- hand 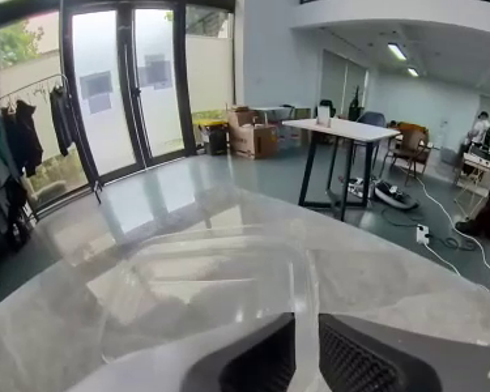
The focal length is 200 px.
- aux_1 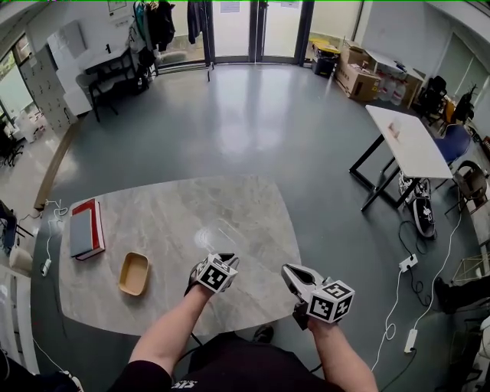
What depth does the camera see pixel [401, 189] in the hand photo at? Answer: 6.1 ft
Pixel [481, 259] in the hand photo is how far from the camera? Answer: 2.5 ft
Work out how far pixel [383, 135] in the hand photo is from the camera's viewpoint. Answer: 3.4 ft
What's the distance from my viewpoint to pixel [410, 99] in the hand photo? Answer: 15.6 ft
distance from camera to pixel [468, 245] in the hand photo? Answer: 3.0 ft
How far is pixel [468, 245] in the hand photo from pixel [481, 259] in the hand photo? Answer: 0.6 ft
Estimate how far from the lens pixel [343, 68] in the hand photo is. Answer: 15.2 ft
